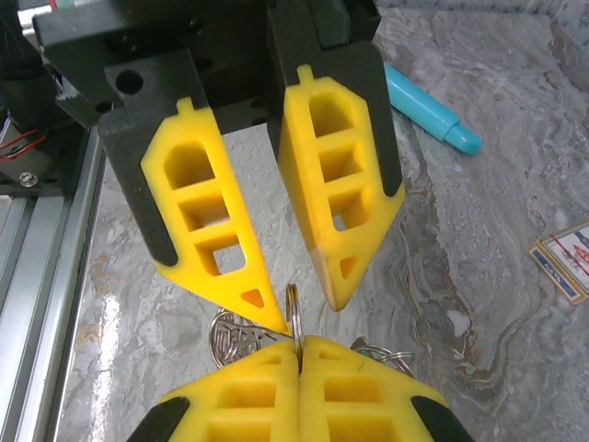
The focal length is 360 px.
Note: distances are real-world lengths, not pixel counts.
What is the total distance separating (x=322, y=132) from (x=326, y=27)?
0.03 m

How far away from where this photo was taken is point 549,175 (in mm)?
404

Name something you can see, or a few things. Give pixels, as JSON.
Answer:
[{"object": "keyring", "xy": [293, 308]}]

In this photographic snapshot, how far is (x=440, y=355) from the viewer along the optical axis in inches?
10.77

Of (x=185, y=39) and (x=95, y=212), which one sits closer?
(x=185, y=39)

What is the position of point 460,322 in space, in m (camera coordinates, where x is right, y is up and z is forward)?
(0.134, -0.082, 0.291)

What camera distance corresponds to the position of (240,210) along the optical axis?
89 mm

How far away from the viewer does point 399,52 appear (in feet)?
1.70

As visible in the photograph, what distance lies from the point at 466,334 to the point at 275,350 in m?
0.25

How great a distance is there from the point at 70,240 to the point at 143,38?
265 millimetres

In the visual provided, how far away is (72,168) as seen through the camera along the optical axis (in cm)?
32.5

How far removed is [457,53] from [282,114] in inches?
21.51

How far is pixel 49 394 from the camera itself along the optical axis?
231mm

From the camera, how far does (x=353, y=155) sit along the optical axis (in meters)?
0.10

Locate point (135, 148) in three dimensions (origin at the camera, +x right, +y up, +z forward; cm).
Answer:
(-3.7, 1.7, 8.3)

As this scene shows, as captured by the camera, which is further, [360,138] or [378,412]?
[360,138]

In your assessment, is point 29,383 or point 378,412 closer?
point 378,412

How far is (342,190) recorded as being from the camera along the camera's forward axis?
0.09 metres
